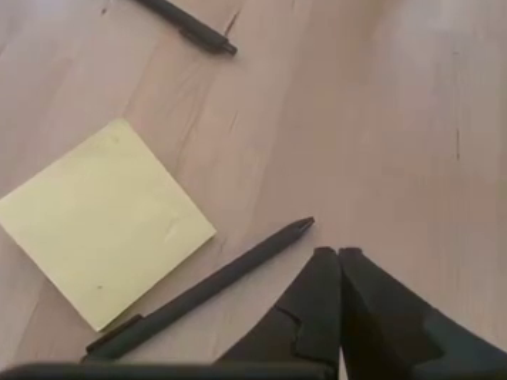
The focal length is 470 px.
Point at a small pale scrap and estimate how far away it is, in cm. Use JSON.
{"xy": [106, 221], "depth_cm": 22.8}
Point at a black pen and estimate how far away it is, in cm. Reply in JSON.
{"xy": [197, 32], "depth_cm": 31.1}
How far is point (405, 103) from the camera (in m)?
0.305
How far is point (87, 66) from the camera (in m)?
0.301
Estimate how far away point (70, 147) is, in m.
0.274
